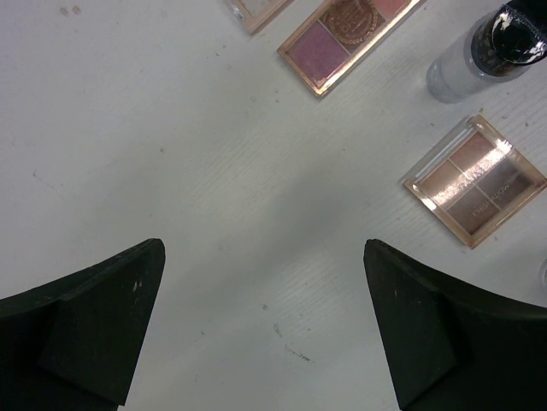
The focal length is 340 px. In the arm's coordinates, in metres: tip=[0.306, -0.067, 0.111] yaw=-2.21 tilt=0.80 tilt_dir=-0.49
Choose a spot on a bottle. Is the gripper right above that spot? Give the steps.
Bottle: pixel (506, 42)
Where the gripper would land: (292, 216)
Gap right in the image ≈ 0.107 m
Gap up in the image ≈ 0.089 m
Image right, in the arm's axes = (cos(yaw), sin(yaw)) = (cos(-2.21), sin(-2.21)) = (-0.597, -0.803)
Image up, in the arm's axes = (-sin(yaw), cos(yaw)) = (0.803, -0.597)
Move = gap right * image right + gap up * image up = 0.107 * (-0.597, -0.803) + 0.089 * (0.803, -0.597) = (0.008, -0.139) m
New position = tip + move = (0.306, -0.067) + (0.008, -0.139) = (0.314, -0.206) m
Length of the move = sqrt(0.008^2 + (-0.139)^2) = 0.139 m
Lined up (within 0.02 m)? 0.139 >= 0.02, so no
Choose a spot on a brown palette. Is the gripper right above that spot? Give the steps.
Brown palette: pixel (473, 180)
Where the gripper would land: (292, 216)
Gap right in the image ≈ 0.129 m
Gap up in the image ≈ 0.028 m
Image right, in the arm's axes = (cos(yaw), sin(yaw)) = (cos(-2.21), sin(-2.21)) = (-0.597, -0.803)
Image up, in the arm's axes = (-sin(yaw), cos(yaw)) = (0.803, -0.597)
Move = gap right * image right + gap up * image up = 0.129 * (-0.597, -0.803) + 0.028 * (0.803, -0.597) = (-0.055, -0.120) m
New position = tip + move = (0.306, -0.067) + (-0.055, -0.120) = (0.251, -0.187) m
Length of the move = sqrt((-0.055)^2 + (-0.120)^2) = 0.132 m
Lined up (within 0.02 m)? 0.132 >= 0.02, so no
